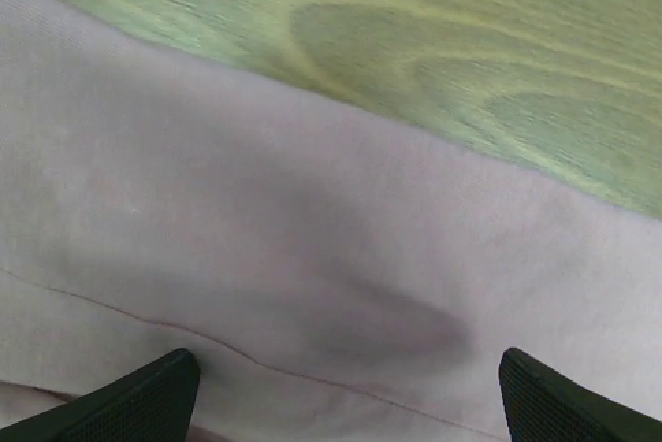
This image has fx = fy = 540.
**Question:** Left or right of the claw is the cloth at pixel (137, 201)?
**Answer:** Left.

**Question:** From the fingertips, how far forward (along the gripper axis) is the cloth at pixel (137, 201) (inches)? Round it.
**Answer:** 1 inch.

